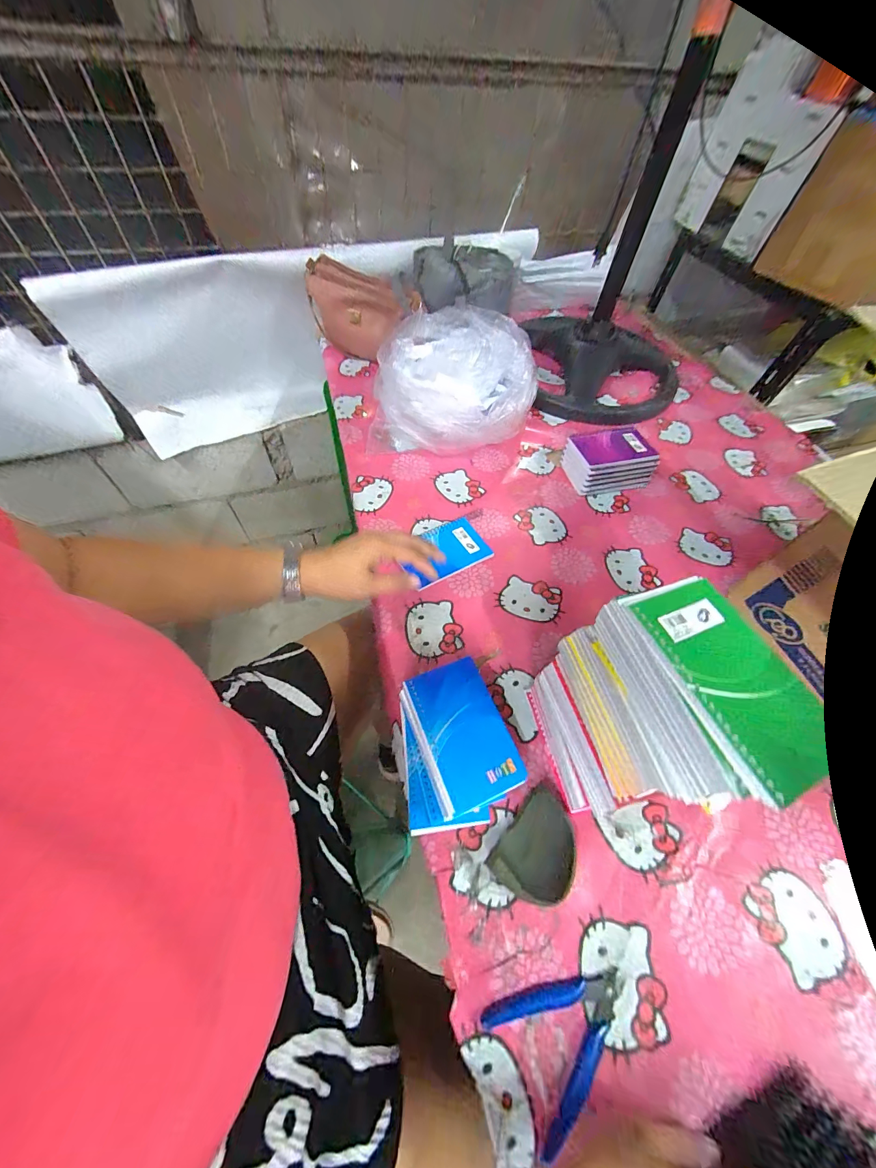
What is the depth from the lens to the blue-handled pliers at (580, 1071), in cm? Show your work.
Edge pixels: (548, 982), (548, 1167)
Real size across the view ≈ 14.8 cm
Apparent size = 1167 - 982 = 185 px
Focal length ≈ 380 px
Distance from the camera = focal length · real size / apparent size = 380 · 14.8 / 185 = 30.4 cm
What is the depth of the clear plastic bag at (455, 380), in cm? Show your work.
Edge pixels: (374, 381), (537, 381)
Real size across the view ≈ 29.8 cm
Apparent size = 537 - 374 = 163 px
Distance from the camera = focal length · real size / apparent size = 380 · 29.8 / 163 = 69.5 cm
